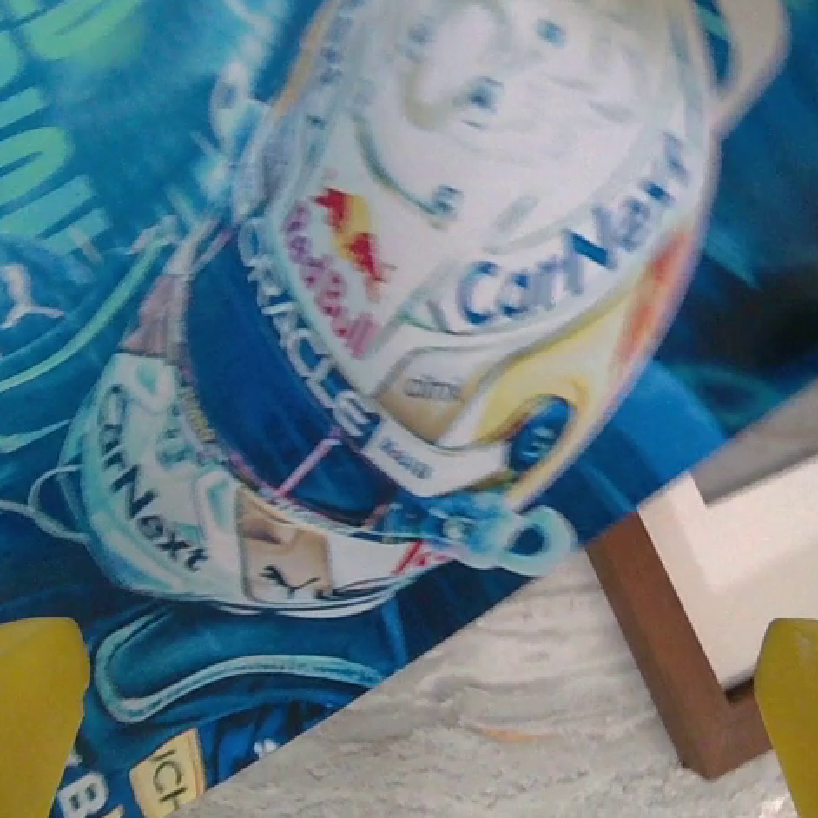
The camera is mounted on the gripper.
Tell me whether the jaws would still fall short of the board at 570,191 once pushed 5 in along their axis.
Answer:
No.
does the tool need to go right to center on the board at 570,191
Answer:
Yes.
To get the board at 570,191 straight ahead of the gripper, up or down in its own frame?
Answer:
Up.
